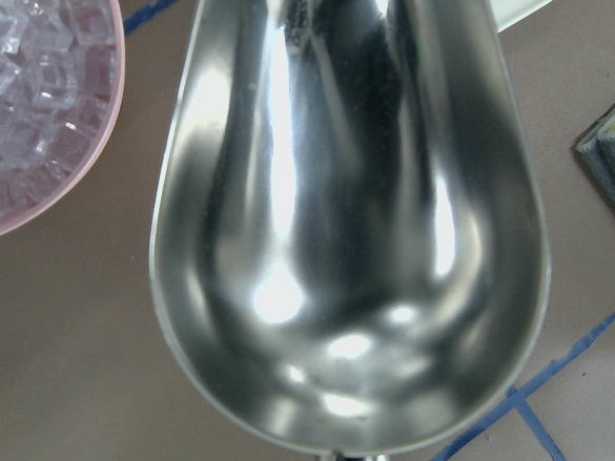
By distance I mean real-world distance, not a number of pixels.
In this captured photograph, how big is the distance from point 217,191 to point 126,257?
199 mm

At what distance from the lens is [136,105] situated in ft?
1.040

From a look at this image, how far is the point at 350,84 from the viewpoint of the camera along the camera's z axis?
0.166 meters

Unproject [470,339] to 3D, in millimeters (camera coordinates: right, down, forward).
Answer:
(49, 33, 147)

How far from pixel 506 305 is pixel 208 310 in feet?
0.301

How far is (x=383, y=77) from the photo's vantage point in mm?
165

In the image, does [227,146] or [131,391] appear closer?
[227,146]

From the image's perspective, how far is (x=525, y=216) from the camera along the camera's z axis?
0.159 m

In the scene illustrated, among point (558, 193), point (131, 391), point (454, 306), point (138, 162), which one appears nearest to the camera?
point (454, 306)

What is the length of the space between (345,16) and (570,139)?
0.279 metres

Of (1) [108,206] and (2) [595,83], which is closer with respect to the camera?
(1) [108,206]

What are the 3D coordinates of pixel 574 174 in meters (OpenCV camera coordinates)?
(0.206, -0.043, 0.377)

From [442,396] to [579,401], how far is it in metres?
0.351

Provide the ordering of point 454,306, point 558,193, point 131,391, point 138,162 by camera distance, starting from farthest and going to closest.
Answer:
point 558,193 → point 131,391 → point 138,162 → point 454,306

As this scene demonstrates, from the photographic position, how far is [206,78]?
16.5 centimetres

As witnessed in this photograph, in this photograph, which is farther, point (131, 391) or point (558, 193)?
point (558, 193)

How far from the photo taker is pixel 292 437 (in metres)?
0.127

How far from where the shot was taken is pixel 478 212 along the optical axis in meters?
0.159

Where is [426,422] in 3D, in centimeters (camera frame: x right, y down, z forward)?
(3.2, 5.2, 13.2)

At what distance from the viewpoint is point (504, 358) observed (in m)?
0.144

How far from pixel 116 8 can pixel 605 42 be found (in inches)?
13.43

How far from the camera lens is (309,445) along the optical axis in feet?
0.409
